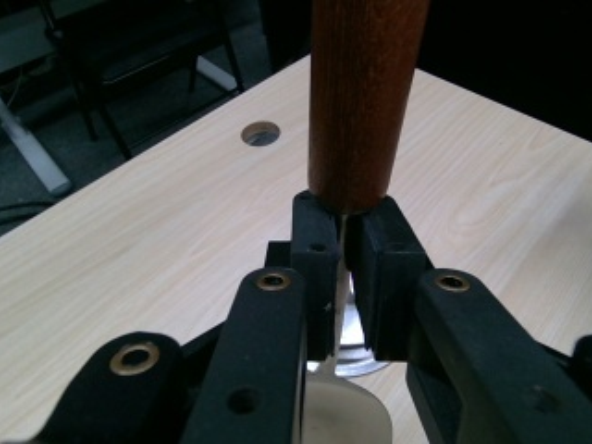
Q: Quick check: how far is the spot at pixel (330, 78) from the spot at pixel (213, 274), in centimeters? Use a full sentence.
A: The straight-line distance between the spot at pixel (330, 78) and the spot at pixel (213, 274) is 32.9 cm.
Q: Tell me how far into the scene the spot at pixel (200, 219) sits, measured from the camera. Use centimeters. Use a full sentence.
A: The estimated depth of the spot at pixel (200, 219) from the camera is 42.7 cm.
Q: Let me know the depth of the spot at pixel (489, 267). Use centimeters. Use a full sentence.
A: The estimated depth of the spot at pixel (489, 267) from the camera is 36.5 cm.
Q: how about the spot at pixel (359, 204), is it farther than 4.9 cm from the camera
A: yes
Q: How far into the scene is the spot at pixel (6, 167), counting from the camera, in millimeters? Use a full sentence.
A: The camera sees the spot at pixel (6, 167) at a depth of 1491 mm.
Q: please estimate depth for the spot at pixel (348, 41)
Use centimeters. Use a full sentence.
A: The depth of the spot at pixel (348, 41) is 6.8 cm.
